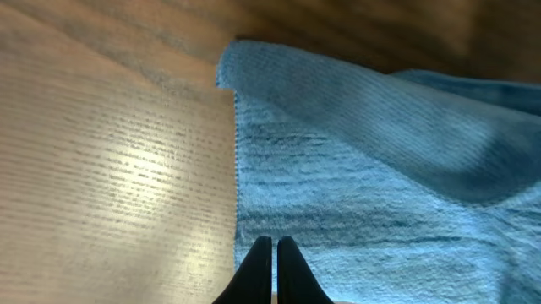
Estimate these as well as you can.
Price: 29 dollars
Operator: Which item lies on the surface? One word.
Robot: Cloth
Operator: What depth does the camera see the flat cloth near (381,169) at in m?
Robot: 0.145 m
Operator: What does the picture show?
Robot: A partly folded blue cloth lies on a brown wooden surface, with dark gripper tips at the bottom edge.
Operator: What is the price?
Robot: The price is 29 dollars.
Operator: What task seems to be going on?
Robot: Folding or unfolding a cloth
